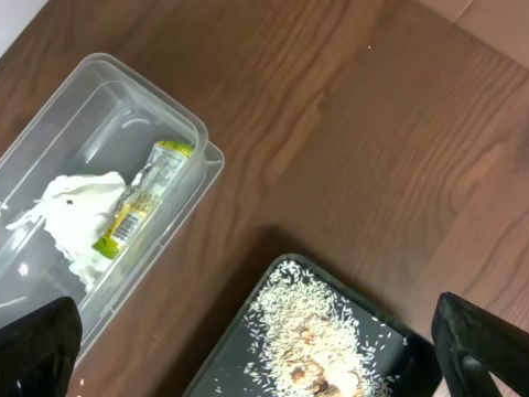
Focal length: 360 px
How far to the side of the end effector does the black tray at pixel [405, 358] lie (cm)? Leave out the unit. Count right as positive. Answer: 15.8
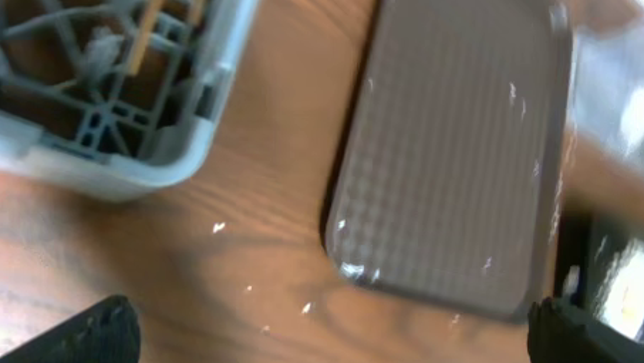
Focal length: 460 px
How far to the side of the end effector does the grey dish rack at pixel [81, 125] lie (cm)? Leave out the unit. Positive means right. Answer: -14.7
